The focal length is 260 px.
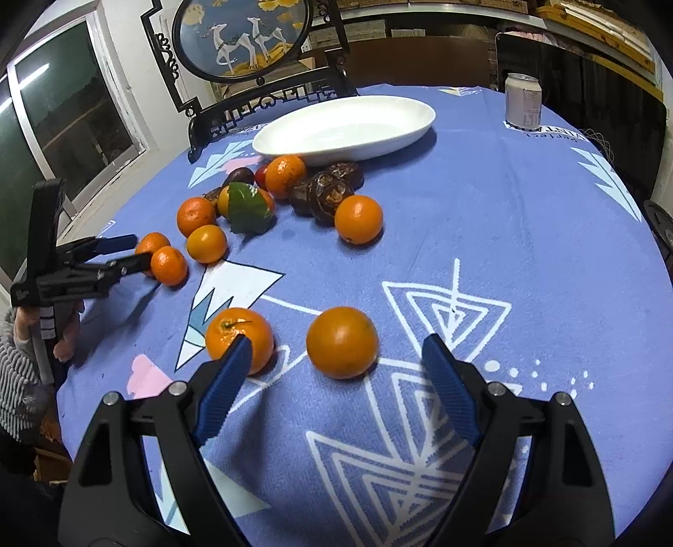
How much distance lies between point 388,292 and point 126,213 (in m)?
0.524

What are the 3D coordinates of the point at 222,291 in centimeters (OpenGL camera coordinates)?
(-9.2, -2.0, -19.4)

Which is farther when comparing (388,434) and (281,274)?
(281,274)

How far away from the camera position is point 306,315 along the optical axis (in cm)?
16.4

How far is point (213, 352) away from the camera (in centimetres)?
12.6

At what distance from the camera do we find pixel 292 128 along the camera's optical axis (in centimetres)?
38.2

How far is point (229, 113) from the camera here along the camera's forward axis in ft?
1.558

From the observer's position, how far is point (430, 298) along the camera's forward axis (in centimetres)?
15.2

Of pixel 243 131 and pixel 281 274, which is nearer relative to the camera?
pixel 281 274

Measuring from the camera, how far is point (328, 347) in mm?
116

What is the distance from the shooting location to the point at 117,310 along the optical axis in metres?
0.208

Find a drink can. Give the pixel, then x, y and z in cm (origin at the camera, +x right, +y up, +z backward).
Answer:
[523, 100], at (28.3, 25.2, -25.3)

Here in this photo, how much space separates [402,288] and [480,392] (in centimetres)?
9.8

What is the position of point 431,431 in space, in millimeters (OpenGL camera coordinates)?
(45, -78, -99)

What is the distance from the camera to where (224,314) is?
0.137 metres

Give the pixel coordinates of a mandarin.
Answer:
(256, 336)

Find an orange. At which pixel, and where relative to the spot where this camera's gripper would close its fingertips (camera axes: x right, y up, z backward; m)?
(342,342), offset (0.001, 0.002, 0.015)

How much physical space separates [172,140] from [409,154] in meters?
1.448

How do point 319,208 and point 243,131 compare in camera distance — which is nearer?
point 319,208

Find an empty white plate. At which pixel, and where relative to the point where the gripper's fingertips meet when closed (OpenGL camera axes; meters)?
[345, 126], offset (0.013, 0.258, -0.235)

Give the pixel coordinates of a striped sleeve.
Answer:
(16, 370)

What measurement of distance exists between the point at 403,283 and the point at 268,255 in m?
0.112
